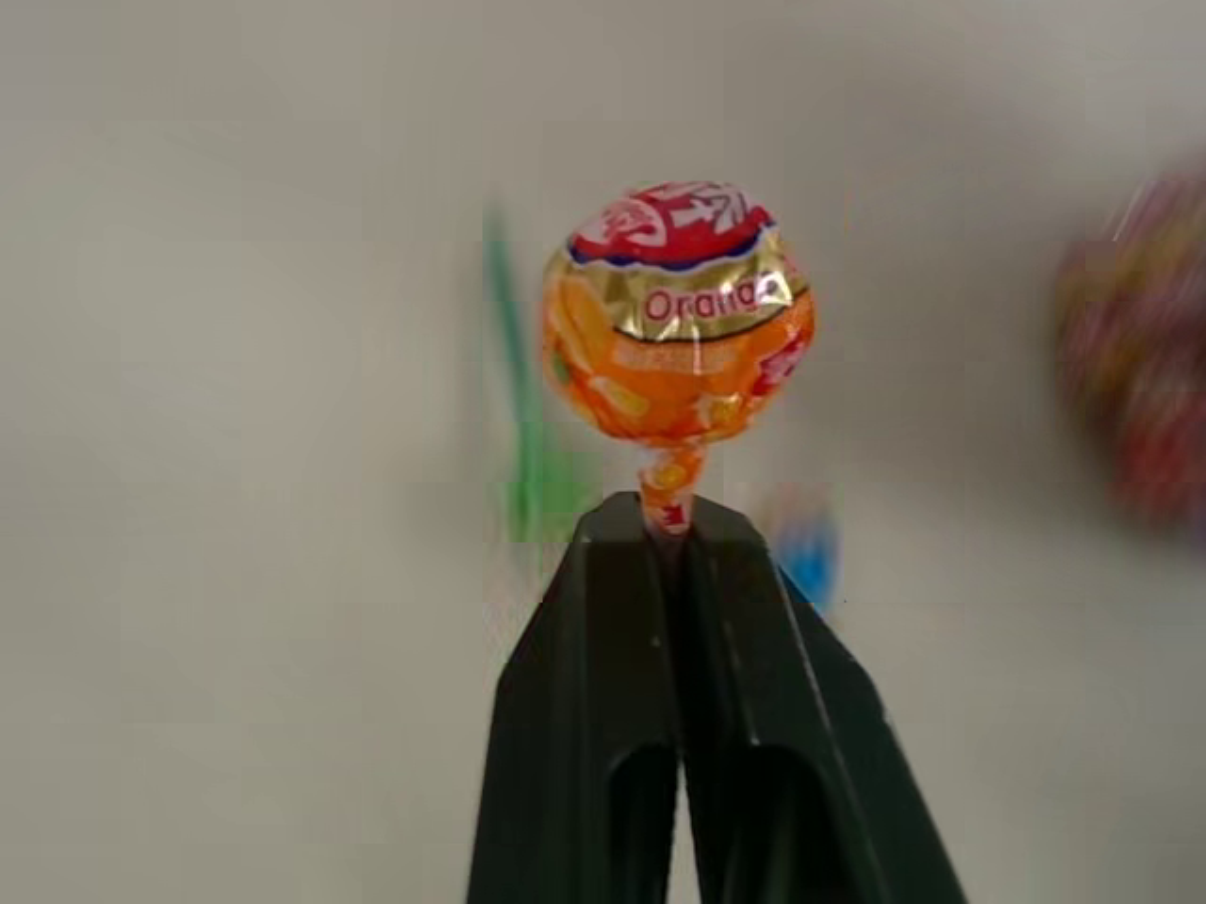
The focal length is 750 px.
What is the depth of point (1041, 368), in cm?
21.3
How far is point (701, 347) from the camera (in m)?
0.077
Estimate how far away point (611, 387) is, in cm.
7.9
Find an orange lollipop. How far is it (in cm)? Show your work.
Pixel: (675, 311)
Opposite edges: (578, 409), (787, 254)
Size in the image = sqrt((787 - 578)^2 + (409 - 254)^2) = 260 px
Real size: about 2.9 cm
Depth = focal length * real size / size in the image = 750 * 2.9 / 260 = 8.4 cm
